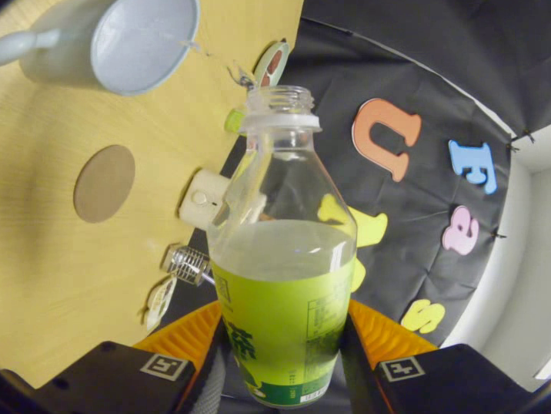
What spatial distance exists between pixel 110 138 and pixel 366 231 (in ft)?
2.821

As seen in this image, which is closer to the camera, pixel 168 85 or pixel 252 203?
pixel 252 203

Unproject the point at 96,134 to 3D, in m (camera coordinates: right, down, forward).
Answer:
(-0.219, -0.097, 0.228)

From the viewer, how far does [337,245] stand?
0.290 ft

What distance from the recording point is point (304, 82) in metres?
0.799

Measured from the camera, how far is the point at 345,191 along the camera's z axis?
0.858 meters

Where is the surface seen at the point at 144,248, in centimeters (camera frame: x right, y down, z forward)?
(-31.6, 11.6, 52.8)

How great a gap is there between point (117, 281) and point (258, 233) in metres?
0.518

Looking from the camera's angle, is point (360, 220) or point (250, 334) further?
point (360, 220)

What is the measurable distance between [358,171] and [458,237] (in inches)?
25.16

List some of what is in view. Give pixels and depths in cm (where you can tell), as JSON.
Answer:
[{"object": "wooden table", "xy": [21, 241]}, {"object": "round brown coaster", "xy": [104, 183], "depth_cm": 29.2}, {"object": "bottle", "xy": [282, 257], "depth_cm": 8.5}, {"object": "pale cup", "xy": [128, 37]}]

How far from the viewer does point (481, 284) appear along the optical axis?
39.23 inches

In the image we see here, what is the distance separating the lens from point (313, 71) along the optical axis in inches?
31.38

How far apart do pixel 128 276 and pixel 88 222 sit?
0.262 metres

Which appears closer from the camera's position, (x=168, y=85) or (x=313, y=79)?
(x=168, y=85)

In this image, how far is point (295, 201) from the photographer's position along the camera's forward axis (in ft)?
0.296

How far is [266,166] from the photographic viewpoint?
0.093 meters

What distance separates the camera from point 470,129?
883 millimetres
